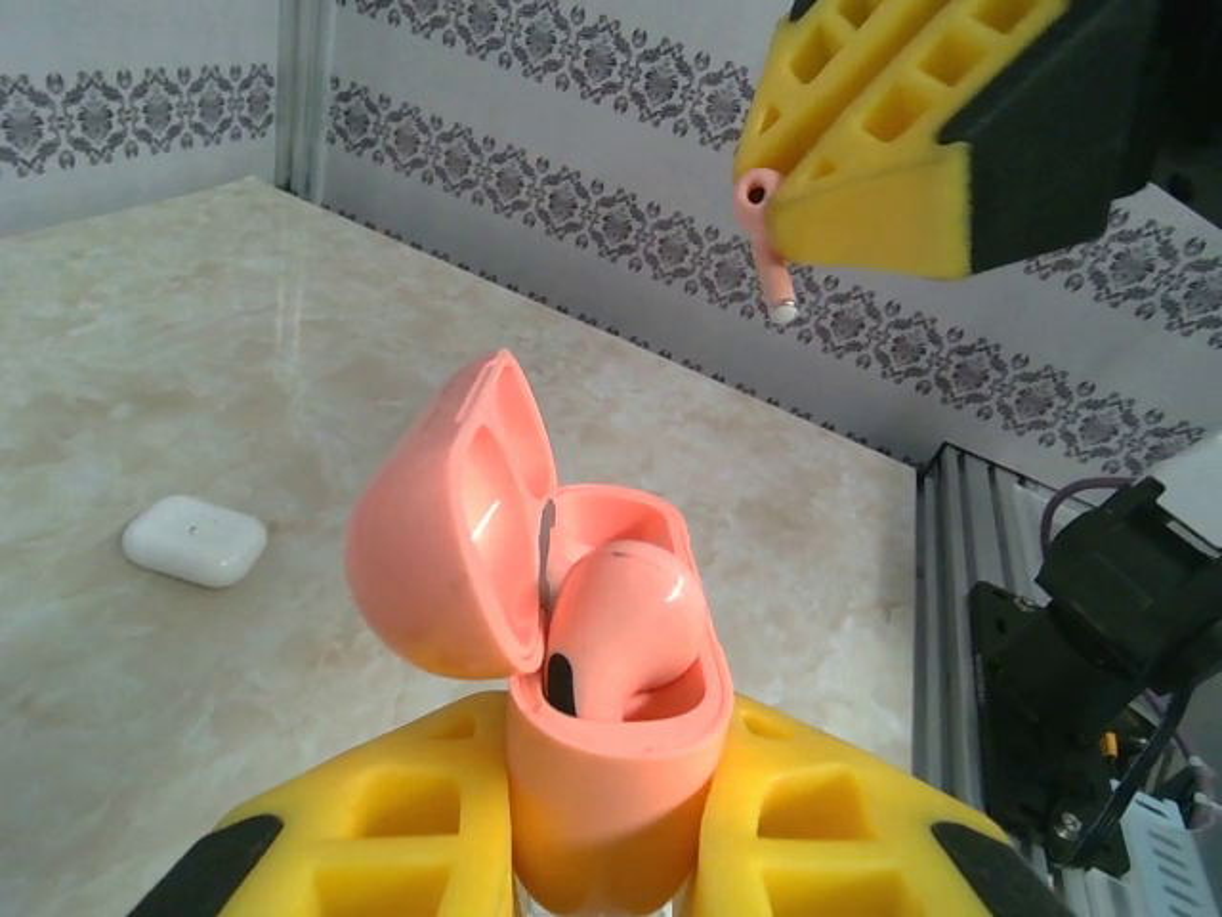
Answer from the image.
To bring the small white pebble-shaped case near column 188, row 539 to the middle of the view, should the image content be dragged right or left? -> Right.
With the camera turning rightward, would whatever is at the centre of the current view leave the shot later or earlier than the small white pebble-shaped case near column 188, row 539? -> Later.
